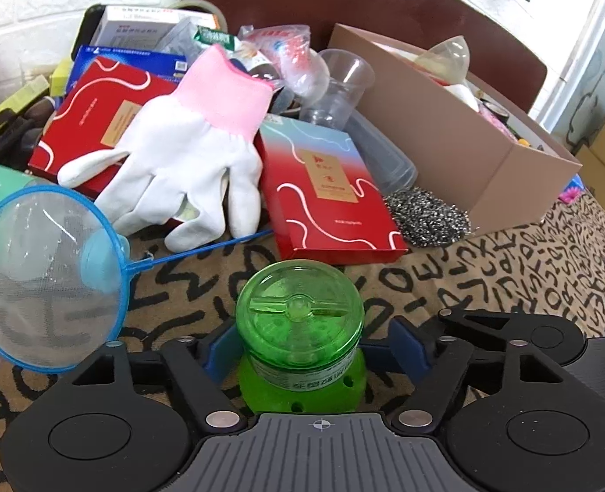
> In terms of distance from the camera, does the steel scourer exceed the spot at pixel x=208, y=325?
Yes.
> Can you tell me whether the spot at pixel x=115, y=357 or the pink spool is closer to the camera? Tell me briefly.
I don't see any pink spool in this image.
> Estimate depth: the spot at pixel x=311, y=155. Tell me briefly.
The spot at pixel x=311, y=155 lies at roughly 25.1 centimetres from the camera.
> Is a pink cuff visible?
Yes.
